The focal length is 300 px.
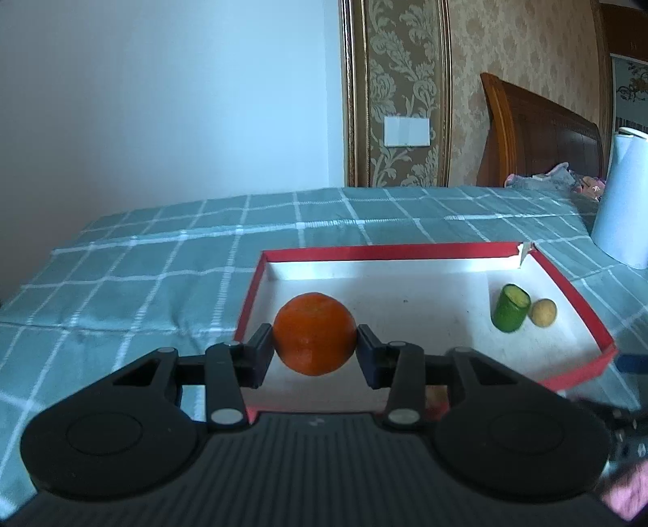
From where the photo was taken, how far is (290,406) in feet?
0.62

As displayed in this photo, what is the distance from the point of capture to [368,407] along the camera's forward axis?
0.19m

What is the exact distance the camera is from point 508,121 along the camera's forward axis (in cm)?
90.4

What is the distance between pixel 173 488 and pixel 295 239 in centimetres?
38.8

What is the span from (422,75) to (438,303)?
2.645 ft

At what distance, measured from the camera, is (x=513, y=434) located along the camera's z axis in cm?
4.6

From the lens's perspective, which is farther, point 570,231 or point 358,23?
point 358,23

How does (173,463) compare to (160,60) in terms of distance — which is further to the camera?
(160,60)

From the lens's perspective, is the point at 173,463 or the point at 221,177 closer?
the point at 173,463

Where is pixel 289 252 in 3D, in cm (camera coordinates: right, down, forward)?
(-2.8, -0.4, 31.9)

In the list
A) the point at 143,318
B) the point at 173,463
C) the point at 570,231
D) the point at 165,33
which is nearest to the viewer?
the point at 173,463

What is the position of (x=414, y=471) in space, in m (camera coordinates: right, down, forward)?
(0.018, 0.039, 0.043)

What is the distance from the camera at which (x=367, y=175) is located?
0.84 meters

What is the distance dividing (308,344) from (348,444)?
3.09 inches

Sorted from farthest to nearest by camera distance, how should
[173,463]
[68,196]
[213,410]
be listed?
[68,196] → [213,410] → [173,463]

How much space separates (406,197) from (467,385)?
532 mm

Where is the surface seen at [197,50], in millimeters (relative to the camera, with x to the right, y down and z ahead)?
(-310, -541, 611)

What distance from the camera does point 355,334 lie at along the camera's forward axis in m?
0.14

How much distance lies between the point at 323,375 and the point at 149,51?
839 millimetres

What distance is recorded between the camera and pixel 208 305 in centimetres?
29.1

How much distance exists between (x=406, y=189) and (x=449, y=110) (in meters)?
0.50

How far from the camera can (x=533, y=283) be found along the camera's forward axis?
0.29 metres

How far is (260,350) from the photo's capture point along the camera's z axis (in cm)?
11.3
